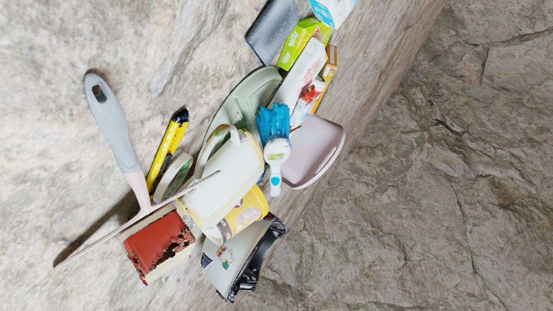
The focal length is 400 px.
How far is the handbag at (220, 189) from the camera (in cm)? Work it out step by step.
Endpoints: (250, 133), (197, 220)
Real size ≈ 16.5 cm
Size in the image = √((250 - 197)² + (220 - 133)²) = 102 px
Distance from the camera = focal length · real size / size in the image = 400 · 16.5 / 102 = 64.7 cm
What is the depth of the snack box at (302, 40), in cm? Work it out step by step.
Endpoints: (319, 20), (286, 70)
Real size ≈ 11.5 cm
Size in the image = √((319 - 286)² + (70 - 20)²) = 60 px
Distance from the camera = focal length · real size / size in the image = 400 · 11.5 / 60 = 76.7 cm
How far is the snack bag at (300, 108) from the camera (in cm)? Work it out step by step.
Endpoints: (312, 85), (289, 136)
Real size ≈ 11.0 cm
Size in the image = √((312 - 289)² + (136 - 85)²) = 56 px
Distance from the camera = focal length · real size / size in the image = 400 · 11.0 / 56 = 78.6 cm
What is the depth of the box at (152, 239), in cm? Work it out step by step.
Endpoints: (130, 260), (186, 225)
Real size ≈ 9.8 cm
Size in the image = √((186 - 130)² + (260 - 225)²) = 66 px
Distance from the camera = focal length · real size / size in the image = 400 · 9.8 / 66 = 59.4 cm
